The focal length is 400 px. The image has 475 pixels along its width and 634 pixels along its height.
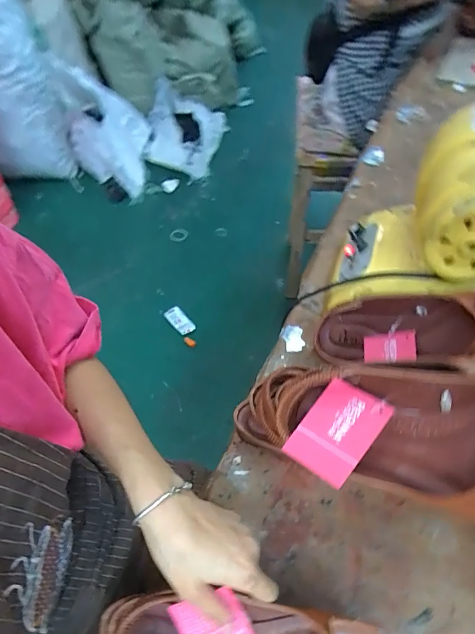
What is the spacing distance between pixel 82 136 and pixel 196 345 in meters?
1.19

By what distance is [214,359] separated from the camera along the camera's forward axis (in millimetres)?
1388

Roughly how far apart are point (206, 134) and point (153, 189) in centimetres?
38.0

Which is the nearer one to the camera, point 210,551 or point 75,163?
point 210,551

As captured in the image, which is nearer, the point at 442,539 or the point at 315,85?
the point at 442,539

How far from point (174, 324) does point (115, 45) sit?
163.2 centimetres

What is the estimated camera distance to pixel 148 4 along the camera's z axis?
240.6 cm

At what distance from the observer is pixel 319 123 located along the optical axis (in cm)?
123.2

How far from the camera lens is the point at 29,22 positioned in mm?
2090

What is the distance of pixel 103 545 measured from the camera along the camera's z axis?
1.220 feet

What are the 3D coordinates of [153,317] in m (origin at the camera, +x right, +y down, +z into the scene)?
(-0.293, 0.044, 1.495)

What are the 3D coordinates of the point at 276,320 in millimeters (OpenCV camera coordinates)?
(159, 55, 1562)

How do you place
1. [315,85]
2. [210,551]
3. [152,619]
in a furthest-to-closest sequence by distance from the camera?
[315,85] → [152,619] → [210,551]

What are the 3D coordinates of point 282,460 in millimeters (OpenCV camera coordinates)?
(54, 173, 428)

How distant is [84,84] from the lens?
1.94m

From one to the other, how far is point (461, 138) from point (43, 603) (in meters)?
0.57

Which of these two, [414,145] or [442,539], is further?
[414,145]

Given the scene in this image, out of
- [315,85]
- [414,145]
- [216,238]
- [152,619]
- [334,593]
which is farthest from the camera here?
[216,238]

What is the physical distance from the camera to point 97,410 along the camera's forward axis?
35.3 cm

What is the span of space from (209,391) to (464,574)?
1.01 metres

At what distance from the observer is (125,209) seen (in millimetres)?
2136

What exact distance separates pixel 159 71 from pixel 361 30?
1.66 meters

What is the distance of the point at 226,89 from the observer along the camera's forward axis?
97.62 inches
